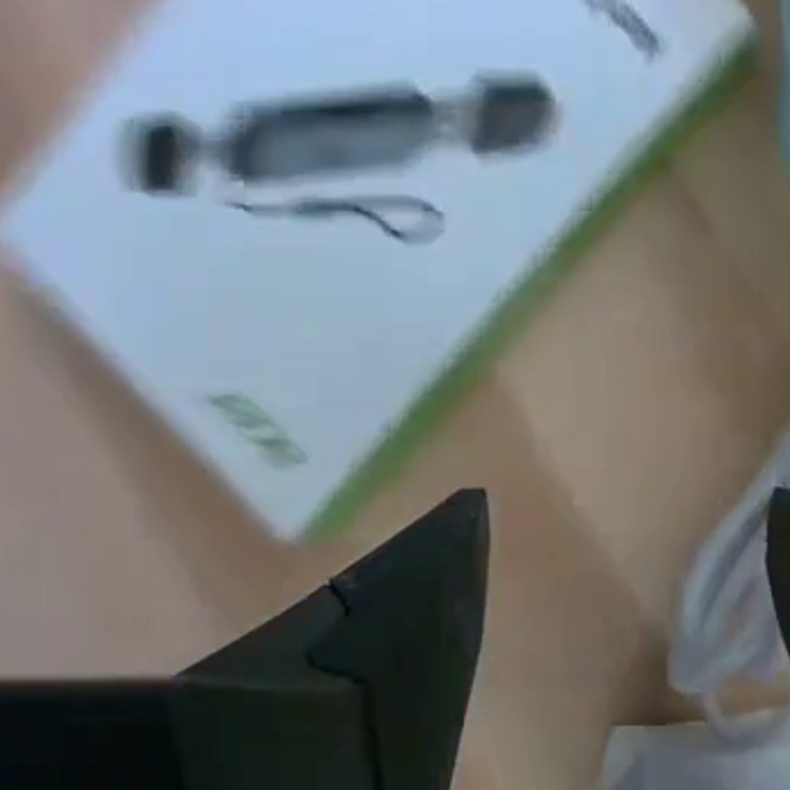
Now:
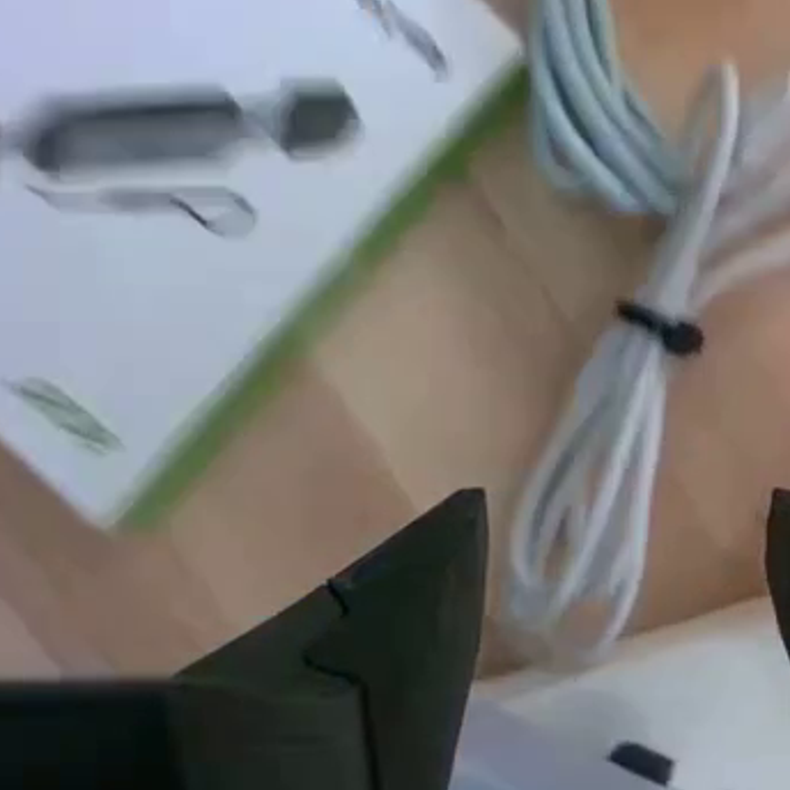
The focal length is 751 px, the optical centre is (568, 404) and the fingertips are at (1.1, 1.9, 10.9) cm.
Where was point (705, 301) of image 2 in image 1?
out of view
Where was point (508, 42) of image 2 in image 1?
[732, 13]
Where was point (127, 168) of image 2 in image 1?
[319, 175]
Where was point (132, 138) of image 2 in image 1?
[324, 142]
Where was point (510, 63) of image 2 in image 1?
[732, 41]
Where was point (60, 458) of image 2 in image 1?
[248, 468]
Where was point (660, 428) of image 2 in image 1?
out of view
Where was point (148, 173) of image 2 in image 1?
[339, 180]
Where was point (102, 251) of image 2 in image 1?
[293, 265]
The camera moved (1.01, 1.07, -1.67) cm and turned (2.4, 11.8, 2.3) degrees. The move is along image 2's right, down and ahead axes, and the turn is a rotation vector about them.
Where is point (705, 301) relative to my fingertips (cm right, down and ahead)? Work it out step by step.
Same point in image 1: out of view, so can't triangulate
Depth: about 15.3 cm
Right of the camera = (x - centre x) * depth / focal length = (705 - 568) * 15.3 / 751 = 2.8 cm
Down from the camera = (y - centre y) * depth / focal length = (301 - 404) * 15.3 / 751 = -2.1 cm
Offset = (right, down, depth) - fingertips = (2.8, -2.1, 15.3) - (1.1, 1.9, 10.9) = (1.7, -4.0, 4.4) cm
Is that point where the fingertips would close? no
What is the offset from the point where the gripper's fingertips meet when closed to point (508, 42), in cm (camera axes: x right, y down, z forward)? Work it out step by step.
Same point in image 1: (732, 13)
Lens distortion: small
Without the rotation = (732, 13) rotated by (-2.4, -11.8, -2.3) degrees = (559, 57)
Shift in x = 559 - 508 = 51 px
Pixels from centre = 559 - 568 = -9 px
Depth = (focal length * move right - pixels from centre * move ahead) / shift = (751 * 1.01 - (-9) * (-1.67)) / 51 = (758.51 - 15.03) / 51 = 743.48 / 51 = 14.6 cm
Right of the camera = (x - centre x) * depth / focal length = (508 - 568) * 14.6 / 751 = -1.2 cm
Down from the camera = (y - centre y) * depth / focal length = (42 - 404) * 14.6 / 751 = -7.0 cm
Offset = (right, down, depth) - fingertips = (-1.2, -7.0, 14.6) - (1.1, 1.9, 10.9) = (-2.3, -8.9, 3.7) cm
Is that point where the fingertips would close? no
